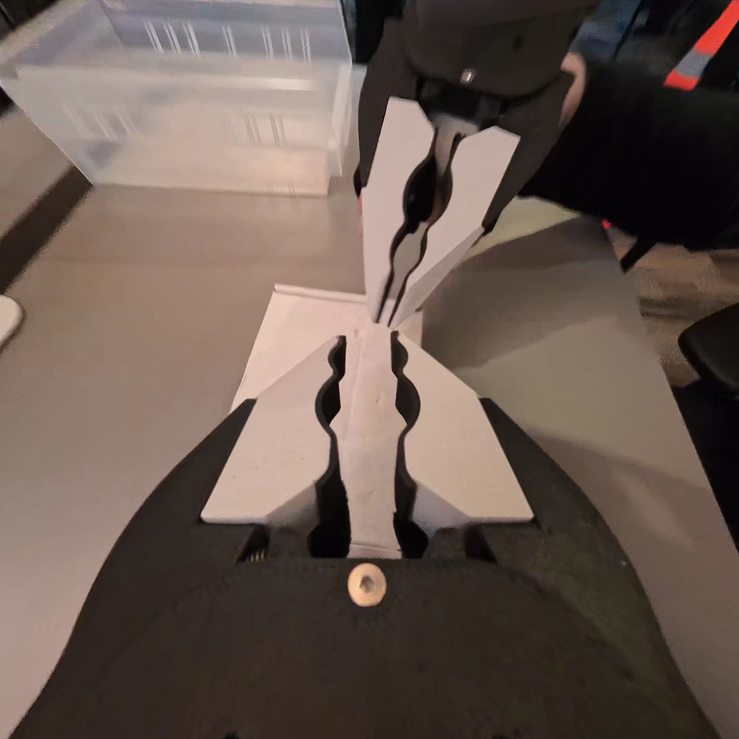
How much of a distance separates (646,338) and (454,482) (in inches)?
12.00

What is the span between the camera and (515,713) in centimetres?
3.8

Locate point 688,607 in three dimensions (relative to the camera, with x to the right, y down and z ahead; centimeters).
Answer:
(18.6, 13.9, 18.1)

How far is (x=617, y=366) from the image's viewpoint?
0.256 metres

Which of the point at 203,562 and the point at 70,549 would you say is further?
the point at 70,549

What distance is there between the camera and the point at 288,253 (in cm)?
30.8

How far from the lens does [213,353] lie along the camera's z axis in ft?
0.830

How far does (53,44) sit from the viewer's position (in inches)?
11.94

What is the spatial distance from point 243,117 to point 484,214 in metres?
0.264

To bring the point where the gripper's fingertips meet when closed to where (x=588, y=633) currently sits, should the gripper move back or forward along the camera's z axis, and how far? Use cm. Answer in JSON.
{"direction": "back", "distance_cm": 10.7}

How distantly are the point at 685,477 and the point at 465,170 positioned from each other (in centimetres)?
25.3

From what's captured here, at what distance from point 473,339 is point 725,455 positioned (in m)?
0.247

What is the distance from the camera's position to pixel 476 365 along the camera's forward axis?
255mm

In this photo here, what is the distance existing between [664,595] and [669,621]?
0.49 inches

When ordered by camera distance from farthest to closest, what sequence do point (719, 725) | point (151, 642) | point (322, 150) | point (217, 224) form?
point (217, 224) → point (322, 150) → point (719, 725) → point (151, 642)

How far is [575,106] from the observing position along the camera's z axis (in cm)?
20.5

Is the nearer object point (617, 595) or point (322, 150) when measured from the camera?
point (617, 595)

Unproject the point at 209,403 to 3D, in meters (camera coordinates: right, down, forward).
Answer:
(-0.120, 0.026, 0.233)

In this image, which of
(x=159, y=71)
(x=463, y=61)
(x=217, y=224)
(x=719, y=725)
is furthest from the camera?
(x=159, y=71)

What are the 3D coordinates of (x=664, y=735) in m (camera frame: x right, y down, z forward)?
(0.035, 0.043, 0.036)

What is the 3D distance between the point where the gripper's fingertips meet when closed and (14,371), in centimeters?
29.1

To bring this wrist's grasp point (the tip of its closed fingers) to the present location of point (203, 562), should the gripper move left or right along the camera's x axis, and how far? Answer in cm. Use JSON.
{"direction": "left", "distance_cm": 3.0}

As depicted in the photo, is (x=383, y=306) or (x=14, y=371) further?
(x=14, y=371)

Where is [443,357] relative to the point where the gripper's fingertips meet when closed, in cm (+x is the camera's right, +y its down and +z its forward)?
(6.1, 0.6, 10.5)

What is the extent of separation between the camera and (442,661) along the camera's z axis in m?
0.042

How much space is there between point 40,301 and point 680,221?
56.4 cm

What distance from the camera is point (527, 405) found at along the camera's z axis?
23.9cm
